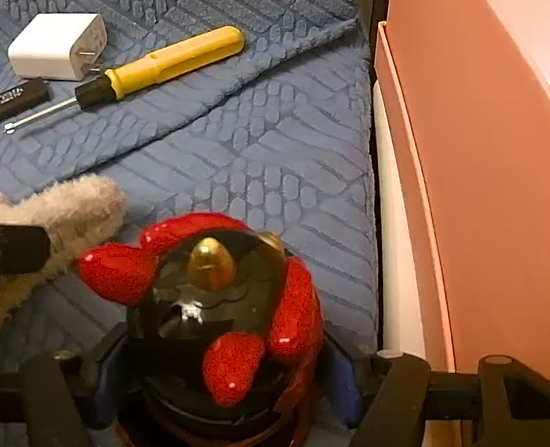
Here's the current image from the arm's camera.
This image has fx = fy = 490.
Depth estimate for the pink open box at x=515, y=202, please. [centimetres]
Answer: Approximately 12.1 cm.
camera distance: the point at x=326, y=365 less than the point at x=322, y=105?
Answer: Yes.
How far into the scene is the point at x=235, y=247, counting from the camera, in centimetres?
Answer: Approximately 11.3 cm.
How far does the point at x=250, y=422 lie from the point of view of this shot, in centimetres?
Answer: Approximately 11.2 cm.
